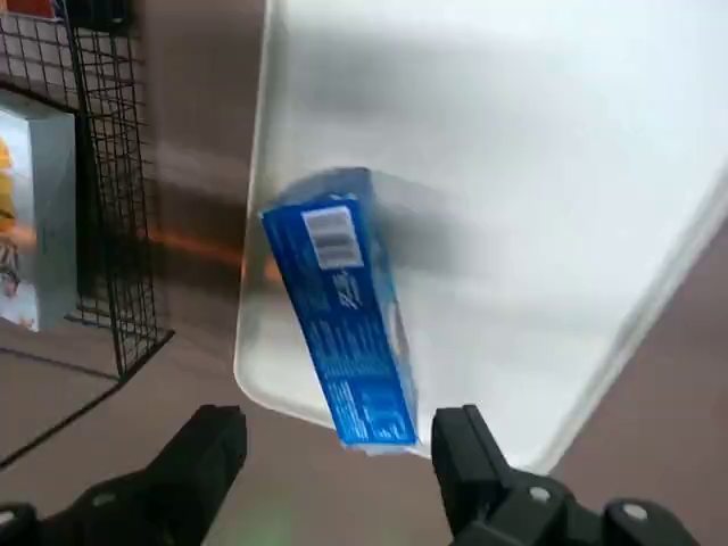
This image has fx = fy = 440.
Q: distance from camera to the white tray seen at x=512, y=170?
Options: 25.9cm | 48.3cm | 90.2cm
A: 25.9cm
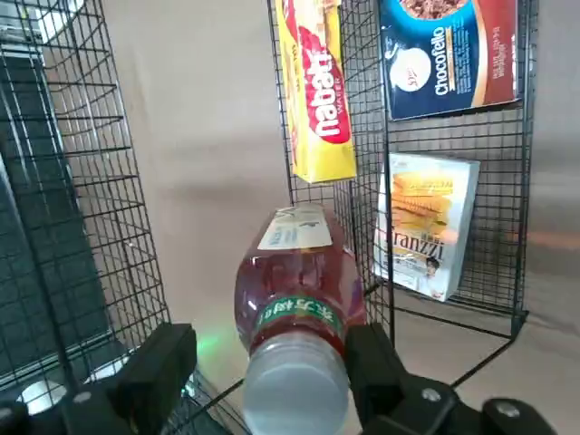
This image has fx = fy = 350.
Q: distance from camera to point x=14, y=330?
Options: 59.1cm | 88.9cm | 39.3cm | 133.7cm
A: 133.7cm
